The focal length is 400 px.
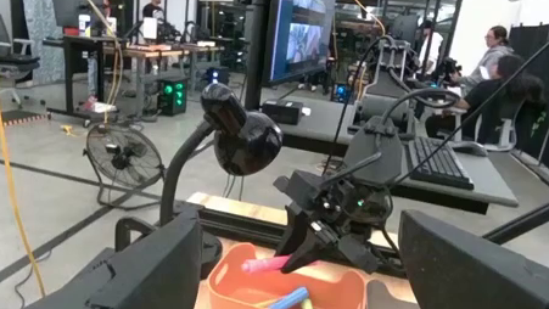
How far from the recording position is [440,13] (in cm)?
591.1

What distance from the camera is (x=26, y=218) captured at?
2.498 metres

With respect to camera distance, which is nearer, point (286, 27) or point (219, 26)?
point (286, 27)

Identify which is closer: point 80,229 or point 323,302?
point 323,302

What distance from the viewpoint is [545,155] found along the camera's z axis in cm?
402.3

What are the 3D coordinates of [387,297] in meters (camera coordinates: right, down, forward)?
(0.164, 0.208, 0.576)

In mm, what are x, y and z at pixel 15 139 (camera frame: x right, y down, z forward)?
(-2662, -156, 3922)

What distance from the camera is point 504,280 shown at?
68 millimetres

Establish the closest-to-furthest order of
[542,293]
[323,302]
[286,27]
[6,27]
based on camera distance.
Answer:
1. [542,293]
2. [323,302]
3. [286,27]
4. [6,27]

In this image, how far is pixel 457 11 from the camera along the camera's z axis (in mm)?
5811

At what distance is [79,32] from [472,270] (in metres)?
5.438

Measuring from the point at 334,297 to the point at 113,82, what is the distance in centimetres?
501.3

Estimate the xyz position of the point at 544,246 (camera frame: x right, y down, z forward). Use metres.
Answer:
(1.914, 0.653, 2.834)

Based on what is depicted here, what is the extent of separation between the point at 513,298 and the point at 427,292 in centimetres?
2.8

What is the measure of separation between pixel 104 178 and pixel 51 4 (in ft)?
9.499

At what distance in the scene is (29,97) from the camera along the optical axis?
5.188 m

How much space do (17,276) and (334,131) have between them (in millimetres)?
1791

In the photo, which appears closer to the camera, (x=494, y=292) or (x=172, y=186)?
(x=494, y=292)

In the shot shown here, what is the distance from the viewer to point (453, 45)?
595.9 centimetres

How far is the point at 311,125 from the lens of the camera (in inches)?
48.10

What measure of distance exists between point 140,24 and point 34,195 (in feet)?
9.869

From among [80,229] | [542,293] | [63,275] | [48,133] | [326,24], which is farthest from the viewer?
[48,133]

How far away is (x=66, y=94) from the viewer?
4.859m
